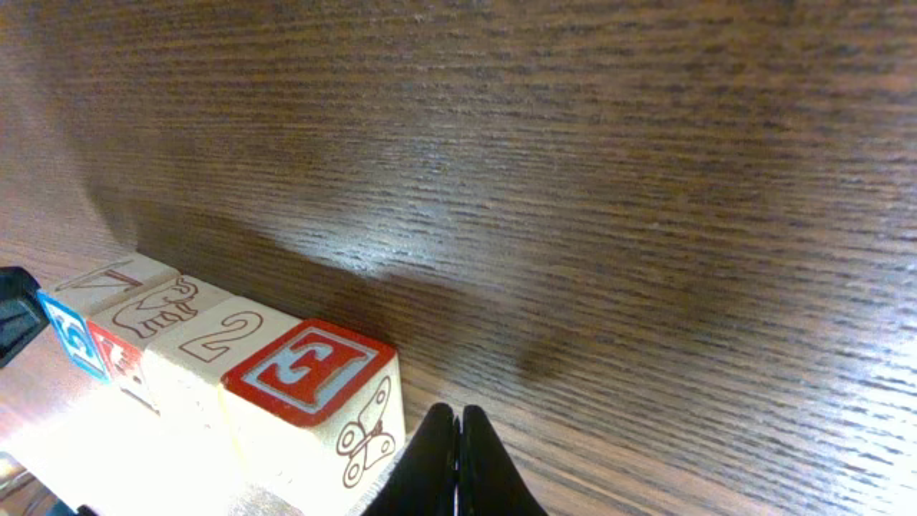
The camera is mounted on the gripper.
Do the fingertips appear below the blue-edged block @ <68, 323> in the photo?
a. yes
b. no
a.
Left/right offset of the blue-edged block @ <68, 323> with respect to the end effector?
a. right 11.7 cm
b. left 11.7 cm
b.
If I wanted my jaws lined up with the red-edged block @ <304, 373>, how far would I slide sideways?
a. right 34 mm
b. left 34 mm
b.
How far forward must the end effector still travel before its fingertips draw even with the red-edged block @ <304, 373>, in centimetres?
1.2 cm
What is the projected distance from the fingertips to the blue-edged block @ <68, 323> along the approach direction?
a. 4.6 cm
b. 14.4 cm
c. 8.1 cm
a.
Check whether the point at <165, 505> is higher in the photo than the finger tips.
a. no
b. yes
a.
